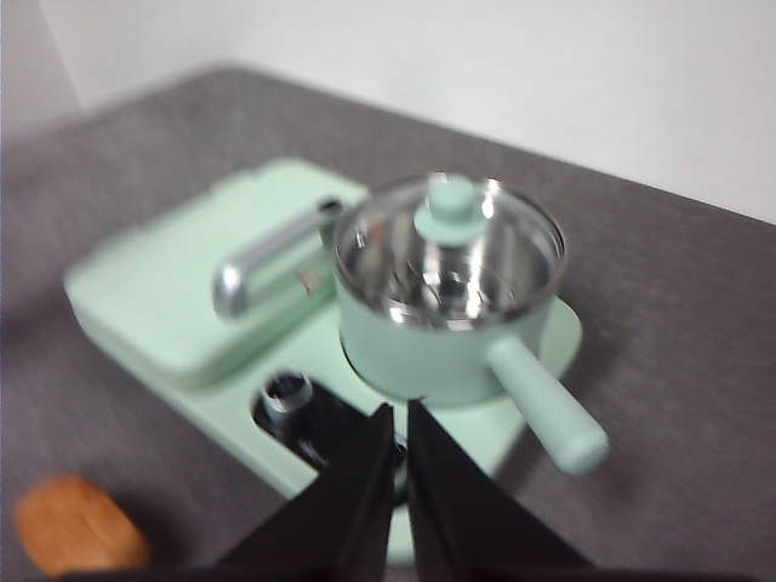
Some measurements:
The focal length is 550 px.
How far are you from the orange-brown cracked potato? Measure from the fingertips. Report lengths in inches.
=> About 12.0 in.
